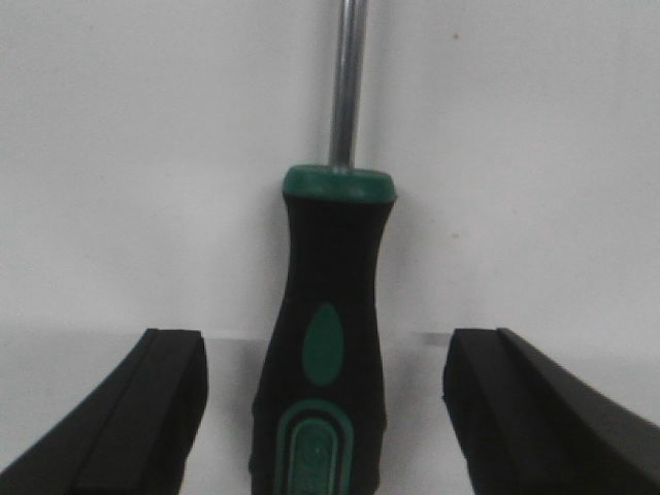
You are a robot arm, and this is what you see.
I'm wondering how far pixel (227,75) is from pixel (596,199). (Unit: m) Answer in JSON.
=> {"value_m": 0.097}
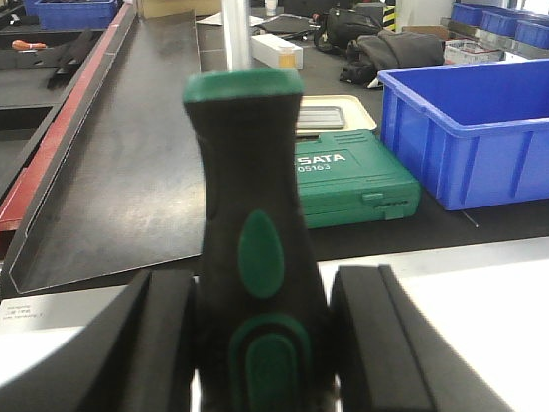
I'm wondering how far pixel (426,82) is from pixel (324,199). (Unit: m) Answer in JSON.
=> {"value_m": 0.464}
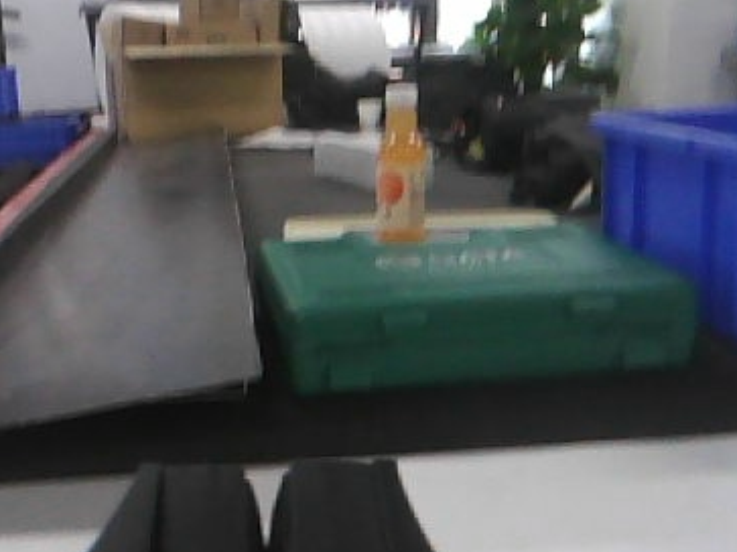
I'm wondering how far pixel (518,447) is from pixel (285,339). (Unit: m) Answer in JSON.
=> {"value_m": 0.201}
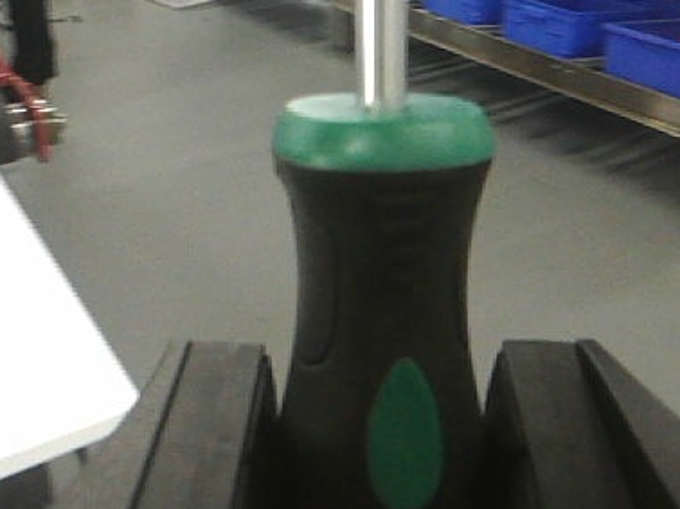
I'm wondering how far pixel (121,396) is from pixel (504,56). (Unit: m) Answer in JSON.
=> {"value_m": 2.300}
